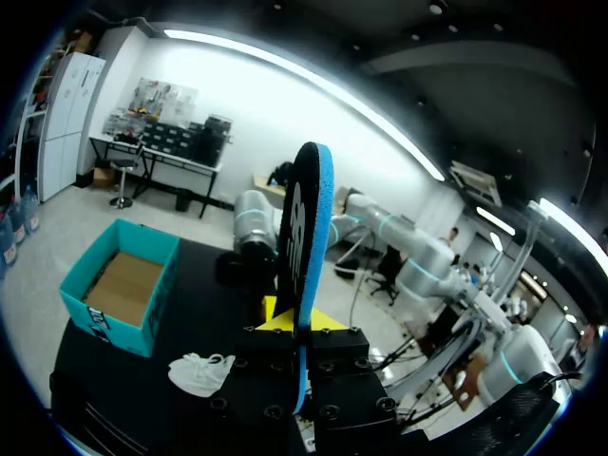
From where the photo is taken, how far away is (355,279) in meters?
3.109

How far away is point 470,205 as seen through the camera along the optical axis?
4172mm

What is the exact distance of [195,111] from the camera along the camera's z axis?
2.244 meters

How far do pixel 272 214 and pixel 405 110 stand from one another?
3.645m

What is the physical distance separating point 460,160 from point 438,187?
1.127 m

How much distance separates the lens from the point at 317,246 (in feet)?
0.283

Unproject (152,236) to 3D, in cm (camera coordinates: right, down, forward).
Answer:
(-55.7, 1.0, 58.0)

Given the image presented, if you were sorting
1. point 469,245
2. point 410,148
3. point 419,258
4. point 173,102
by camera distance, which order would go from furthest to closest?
point 469,245 → point 410,148 → point 173,102 → point 419,258

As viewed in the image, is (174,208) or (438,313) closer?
(174,208)

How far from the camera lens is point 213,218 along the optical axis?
284.2cm

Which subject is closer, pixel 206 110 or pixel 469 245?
pixel 206 110

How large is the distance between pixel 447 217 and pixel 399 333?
355.3cm

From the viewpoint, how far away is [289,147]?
2981 millimetres

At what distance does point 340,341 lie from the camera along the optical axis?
80 millimetres

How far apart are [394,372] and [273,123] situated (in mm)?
3664

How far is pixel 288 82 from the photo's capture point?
247.3 centimetres

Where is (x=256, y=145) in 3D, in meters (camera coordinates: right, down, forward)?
(-0.749, -1.341, 2.810)
